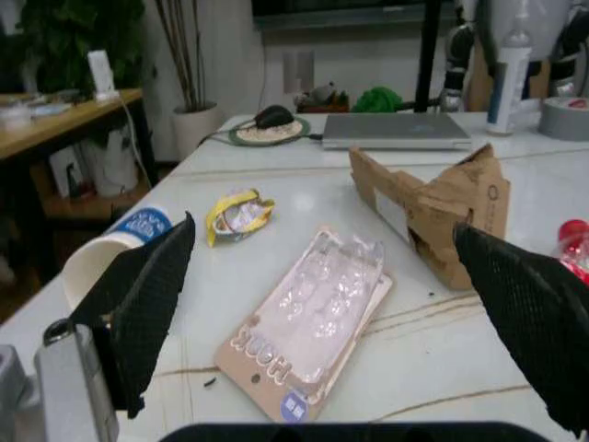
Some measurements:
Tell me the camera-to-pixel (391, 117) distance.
75.7cm
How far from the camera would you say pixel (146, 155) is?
166.5cm
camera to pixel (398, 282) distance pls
34.1cm
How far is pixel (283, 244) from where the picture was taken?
41.0cm
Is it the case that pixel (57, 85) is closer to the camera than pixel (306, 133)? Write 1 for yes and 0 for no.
0
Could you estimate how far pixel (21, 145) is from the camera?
100.3cm
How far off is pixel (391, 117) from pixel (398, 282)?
50.2cm
